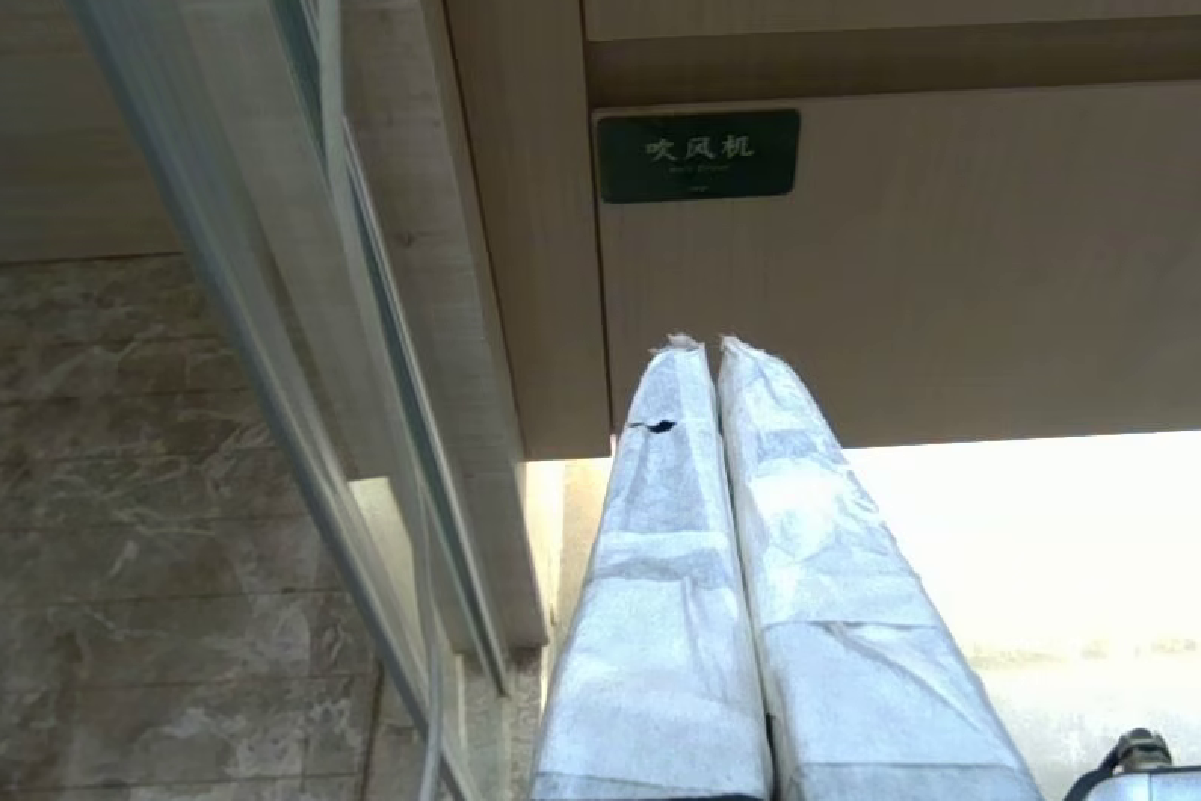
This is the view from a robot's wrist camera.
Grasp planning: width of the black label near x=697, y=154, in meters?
Approx. 0.046 m
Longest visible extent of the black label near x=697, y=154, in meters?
Approx. 0.101 m
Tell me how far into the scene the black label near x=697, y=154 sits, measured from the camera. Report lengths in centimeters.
Approx. 48.6 cm
